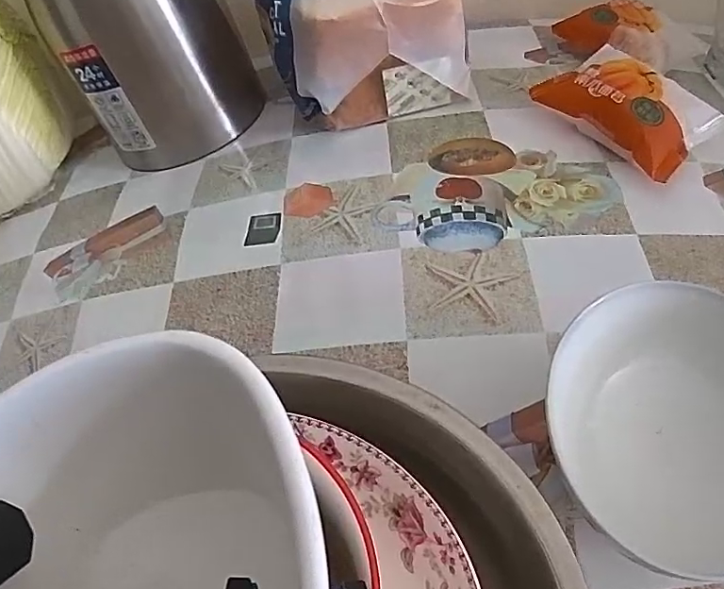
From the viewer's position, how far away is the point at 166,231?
36.4 centimetres

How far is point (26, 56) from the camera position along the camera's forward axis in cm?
36.8

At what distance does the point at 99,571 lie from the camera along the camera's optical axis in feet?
0.47

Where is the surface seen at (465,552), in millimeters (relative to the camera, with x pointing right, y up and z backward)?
(32, -73, -155)

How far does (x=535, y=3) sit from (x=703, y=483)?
42.5 cm

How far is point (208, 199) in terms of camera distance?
0.37 metres

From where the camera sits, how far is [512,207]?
322 millimetres

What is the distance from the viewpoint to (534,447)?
0.764 ft

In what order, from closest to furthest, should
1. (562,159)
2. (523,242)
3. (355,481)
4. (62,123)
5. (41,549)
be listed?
1. (41,549)
2. (355,481)
3. (523,242)
4. (562,159)
5. (62,123)

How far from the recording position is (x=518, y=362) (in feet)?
0.85

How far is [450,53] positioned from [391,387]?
0.832 ft

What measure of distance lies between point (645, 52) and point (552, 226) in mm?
192

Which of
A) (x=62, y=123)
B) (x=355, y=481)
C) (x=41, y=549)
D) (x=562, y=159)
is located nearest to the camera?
(x=41, y=549)

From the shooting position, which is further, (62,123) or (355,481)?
(62,123)

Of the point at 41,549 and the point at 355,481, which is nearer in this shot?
the point at 41,549

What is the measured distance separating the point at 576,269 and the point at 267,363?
171 millimetres

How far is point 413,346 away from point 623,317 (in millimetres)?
102

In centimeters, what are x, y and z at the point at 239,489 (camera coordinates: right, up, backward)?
(-3.3, -5.2, -14.7)

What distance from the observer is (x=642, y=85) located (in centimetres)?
31.6

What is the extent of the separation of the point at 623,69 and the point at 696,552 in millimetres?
283

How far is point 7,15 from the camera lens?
0.34 meters

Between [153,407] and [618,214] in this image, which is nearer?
[153,407]

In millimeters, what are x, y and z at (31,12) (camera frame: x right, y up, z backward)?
(-215, 216, -327)
